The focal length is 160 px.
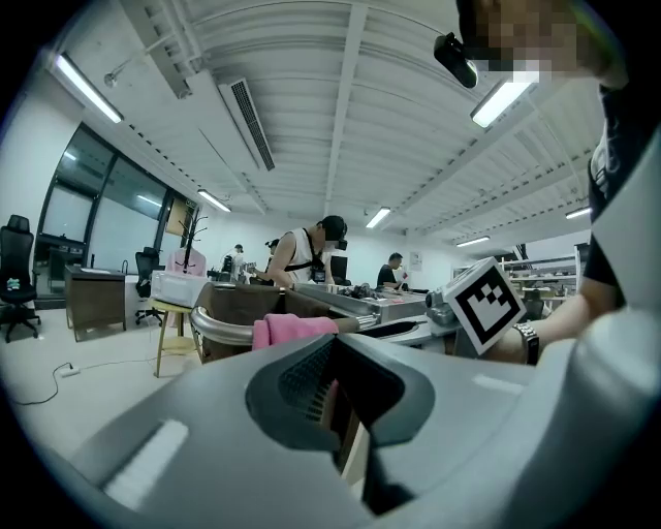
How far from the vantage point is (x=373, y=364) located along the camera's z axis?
0.067m

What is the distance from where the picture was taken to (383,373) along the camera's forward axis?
2.39 inches

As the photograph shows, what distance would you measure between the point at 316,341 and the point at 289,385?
0.108ft

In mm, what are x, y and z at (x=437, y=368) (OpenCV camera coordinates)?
(47, 52, 54)

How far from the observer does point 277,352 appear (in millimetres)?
73

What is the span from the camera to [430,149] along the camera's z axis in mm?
1955

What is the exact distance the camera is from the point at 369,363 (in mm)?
70

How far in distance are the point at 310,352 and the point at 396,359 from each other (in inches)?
1.78

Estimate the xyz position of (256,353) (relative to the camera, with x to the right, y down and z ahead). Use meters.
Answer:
(-0.042, 0.054, 0.071)

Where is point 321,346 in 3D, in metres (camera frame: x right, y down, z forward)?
(-0.008, 0.056, 0.087)

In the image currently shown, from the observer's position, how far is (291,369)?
62 mm

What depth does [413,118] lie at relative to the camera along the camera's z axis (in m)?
1.537

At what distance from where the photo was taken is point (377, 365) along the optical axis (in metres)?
0.065

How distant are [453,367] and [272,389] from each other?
0.257ft

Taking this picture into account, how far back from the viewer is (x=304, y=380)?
7.0 centimetres
